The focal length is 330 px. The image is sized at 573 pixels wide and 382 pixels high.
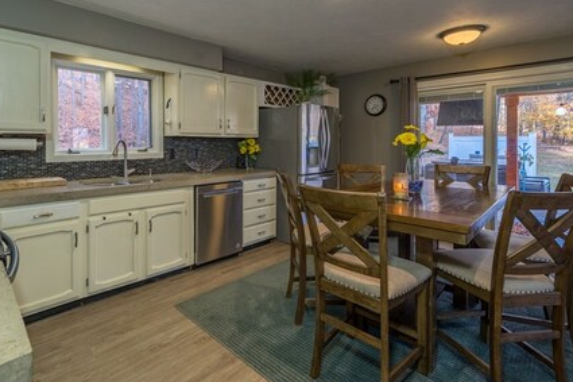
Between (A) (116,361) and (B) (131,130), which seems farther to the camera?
(B) (131,130)

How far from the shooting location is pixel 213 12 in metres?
2.59

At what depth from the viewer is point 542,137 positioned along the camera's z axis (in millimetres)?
3942

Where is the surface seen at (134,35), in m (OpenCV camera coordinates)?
(-1.39, -1.41, 2.73)

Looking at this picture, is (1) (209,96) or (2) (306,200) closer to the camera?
(2) (306,200)

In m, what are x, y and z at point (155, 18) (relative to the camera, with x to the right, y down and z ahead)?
(-1.15, -1.50, 2.63)

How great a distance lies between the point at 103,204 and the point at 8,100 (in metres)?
1.00

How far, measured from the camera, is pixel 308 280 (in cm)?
253

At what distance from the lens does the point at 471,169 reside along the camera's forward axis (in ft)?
10.6

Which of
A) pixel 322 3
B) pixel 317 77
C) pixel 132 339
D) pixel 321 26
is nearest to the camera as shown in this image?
pixel 132 339

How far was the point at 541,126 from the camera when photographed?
394 cm

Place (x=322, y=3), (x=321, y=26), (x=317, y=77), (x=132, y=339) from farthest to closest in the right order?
(x=317, y=77)
(x=321, y=26)
(x=322, y=3)
(x=132, y=339)

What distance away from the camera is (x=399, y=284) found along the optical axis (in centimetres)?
173

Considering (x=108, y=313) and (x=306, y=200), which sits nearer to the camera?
(x=306, y=200)

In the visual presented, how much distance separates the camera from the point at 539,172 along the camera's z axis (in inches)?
158

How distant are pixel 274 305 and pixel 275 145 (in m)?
2.16

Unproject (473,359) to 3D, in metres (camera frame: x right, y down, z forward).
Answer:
(0.91, 0.82, 1.92)

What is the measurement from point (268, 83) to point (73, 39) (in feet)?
8.11

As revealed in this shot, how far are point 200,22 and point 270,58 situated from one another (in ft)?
4.92

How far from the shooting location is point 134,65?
2839 millimetres

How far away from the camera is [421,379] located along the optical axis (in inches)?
76.6

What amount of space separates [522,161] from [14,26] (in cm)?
502

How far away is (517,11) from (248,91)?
2.64 metres
